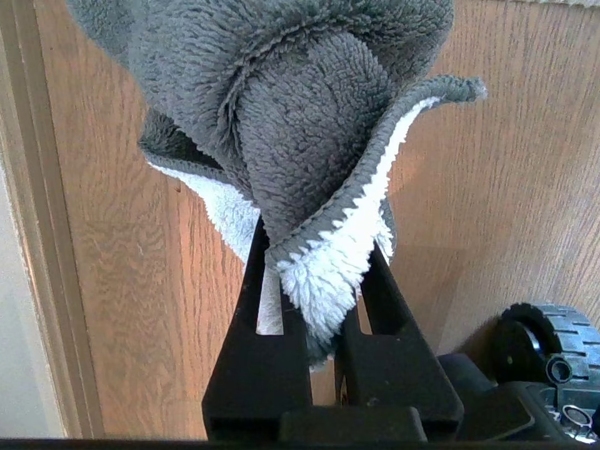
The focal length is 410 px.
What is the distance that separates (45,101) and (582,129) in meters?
0.580

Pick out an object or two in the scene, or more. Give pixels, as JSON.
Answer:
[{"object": "cloth", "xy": [287, 125]}]

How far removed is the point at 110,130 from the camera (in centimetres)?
43.9

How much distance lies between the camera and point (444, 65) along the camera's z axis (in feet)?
1.415

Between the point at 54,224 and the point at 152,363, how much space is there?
0.826 ft

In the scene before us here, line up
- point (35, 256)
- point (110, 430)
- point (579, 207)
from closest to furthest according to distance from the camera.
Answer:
point (35, 256) < point (579, 207) < point (110, 430)

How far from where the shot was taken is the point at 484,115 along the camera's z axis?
457mm

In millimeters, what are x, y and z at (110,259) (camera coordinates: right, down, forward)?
(-242, 45, 504)

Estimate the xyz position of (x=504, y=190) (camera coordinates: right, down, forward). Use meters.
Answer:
(0.238, -0.040, 0.495)

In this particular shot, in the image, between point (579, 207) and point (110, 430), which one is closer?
point (579, 207)

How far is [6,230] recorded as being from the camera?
0.387 m

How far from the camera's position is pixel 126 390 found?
602 mm

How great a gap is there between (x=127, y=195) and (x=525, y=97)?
456 mm

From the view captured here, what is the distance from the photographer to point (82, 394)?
0.558 meters

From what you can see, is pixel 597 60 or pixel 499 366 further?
pixel 499 366

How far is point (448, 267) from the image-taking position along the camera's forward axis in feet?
1.761

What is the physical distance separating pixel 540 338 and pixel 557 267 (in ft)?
0.365

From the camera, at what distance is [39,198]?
0.417 m
